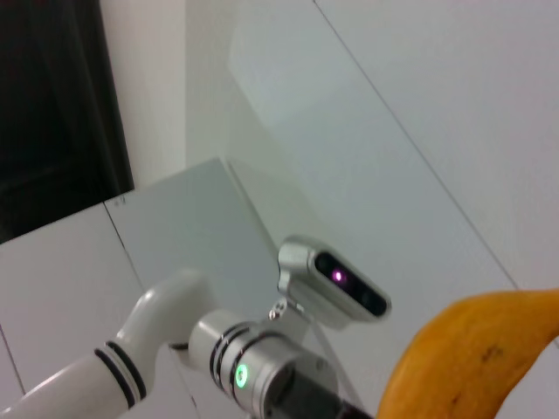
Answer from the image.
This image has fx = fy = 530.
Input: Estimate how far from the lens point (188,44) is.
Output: 54.8 inches.
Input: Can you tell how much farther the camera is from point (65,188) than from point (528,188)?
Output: 173.2 inches.
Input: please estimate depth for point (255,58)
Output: 41.6 inches.
